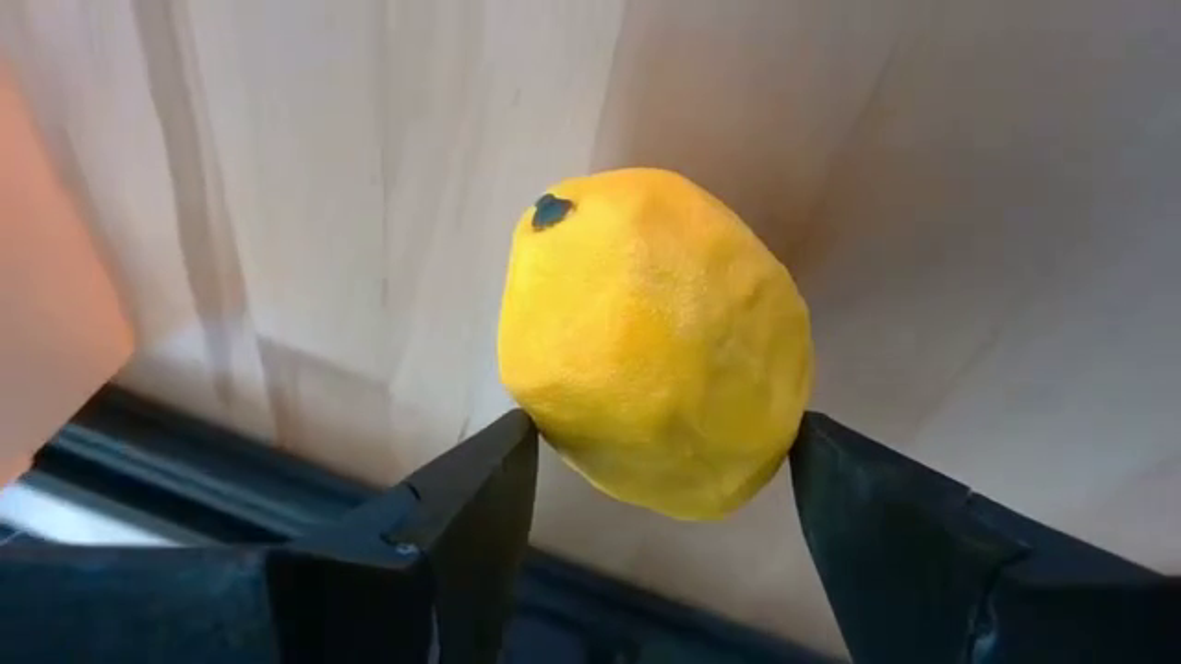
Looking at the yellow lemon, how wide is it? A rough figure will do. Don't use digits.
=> two inches
